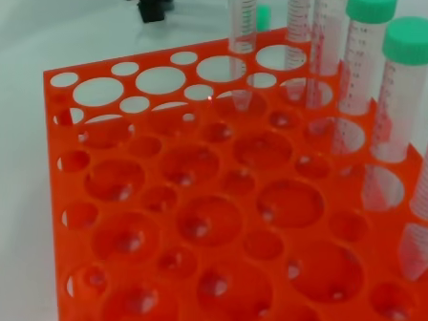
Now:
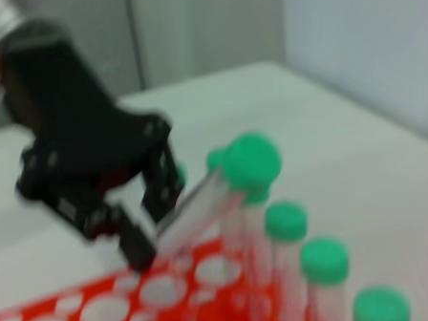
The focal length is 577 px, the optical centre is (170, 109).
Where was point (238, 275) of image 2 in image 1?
[301, 63]
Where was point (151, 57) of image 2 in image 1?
out of view
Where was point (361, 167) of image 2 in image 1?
out of view
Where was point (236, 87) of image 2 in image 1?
out of view
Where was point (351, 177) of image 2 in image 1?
out of view
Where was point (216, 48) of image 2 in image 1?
out of view
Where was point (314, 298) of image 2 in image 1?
[390, 78]
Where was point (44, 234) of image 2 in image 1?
[99, 15]
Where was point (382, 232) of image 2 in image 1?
out of view
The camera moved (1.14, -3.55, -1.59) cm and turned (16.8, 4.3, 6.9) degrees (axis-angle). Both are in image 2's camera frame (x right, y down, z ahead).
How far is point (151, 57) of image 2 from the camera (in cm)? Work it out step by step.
In image 1: out of view, so can't triangulate
Depth ≈ 175.3 cm
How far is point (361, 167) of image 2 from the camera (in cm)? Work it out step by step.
In image 1: out of view, so can't triangulate
Depth ≈ 55.9 cm
